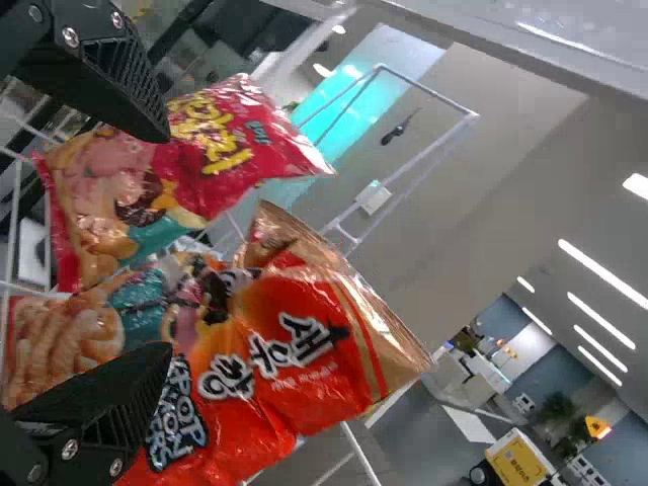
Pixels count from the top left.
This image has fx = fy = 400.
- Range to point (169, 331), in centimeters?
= 21.8
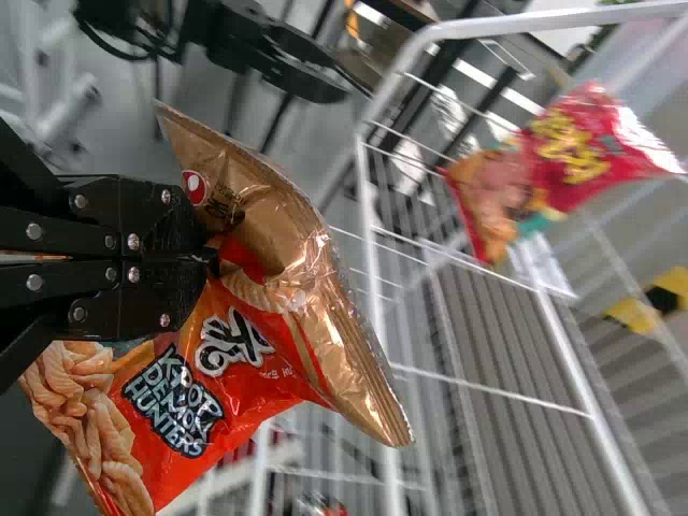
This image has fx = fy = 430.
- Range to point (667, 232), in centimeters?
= 142.3
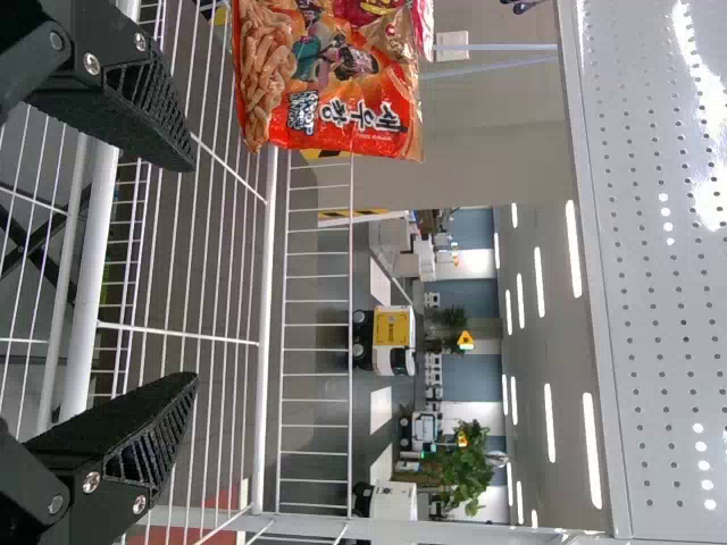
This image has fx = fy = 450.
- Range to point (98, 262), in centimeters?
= 26.2
